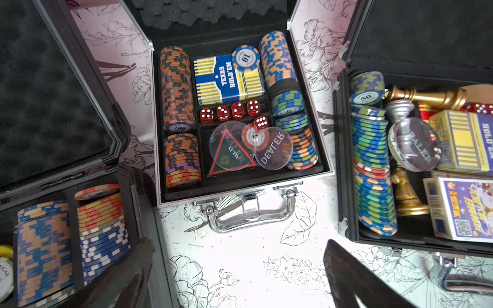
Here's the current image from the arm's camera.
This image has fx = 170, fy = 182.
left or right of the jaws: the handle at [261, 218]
In the photo, the handle at [261, 218] is found to the right of the gripper.

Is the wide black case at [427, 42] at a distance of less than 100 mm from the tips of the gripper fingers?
Nope

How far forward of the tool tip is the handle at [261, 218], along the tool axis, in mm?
Along the tool axis, the handle at [261, 218] sits beyond the tool tip by 91 mm.

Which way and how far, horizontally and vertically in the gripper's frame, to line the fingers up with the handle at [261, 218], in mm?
To line the gripper up with the handle at [261, 218] in its own frame, it should move 27 mm right and 76 mm down.

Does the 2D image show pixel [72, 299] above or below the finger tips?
In the 2D image, pixel [72, 299] is below the finger tips.

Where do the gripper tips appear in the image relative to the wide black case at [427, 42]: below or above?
In the image, the gripper tips are below the wide black case at [427, 42].

